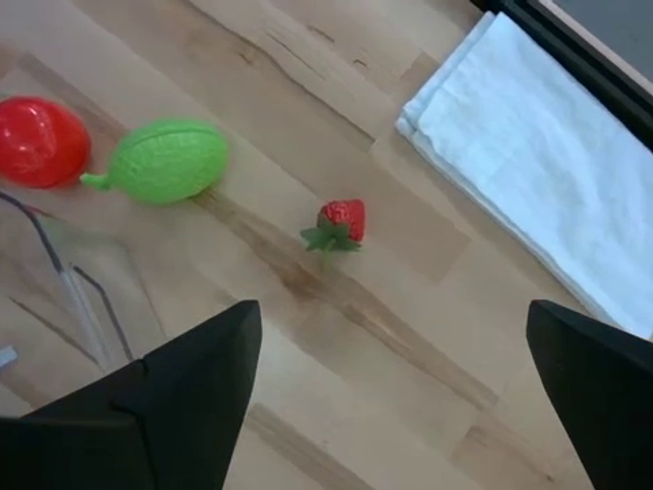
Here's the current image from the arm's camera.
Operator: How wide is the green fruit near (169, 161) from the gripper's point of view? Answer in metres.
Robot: 0.047 metres
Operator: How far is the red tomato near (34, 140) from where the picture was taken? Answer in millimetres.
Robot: 254 millimetres
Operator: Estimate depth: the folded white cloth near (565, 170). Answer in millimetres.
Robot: 316 millimetres
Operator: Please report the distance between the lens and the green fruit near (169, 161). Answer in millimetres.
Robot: 256 millimetres
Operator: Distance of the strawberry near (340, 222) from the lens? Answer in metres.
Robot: 0.274 metres
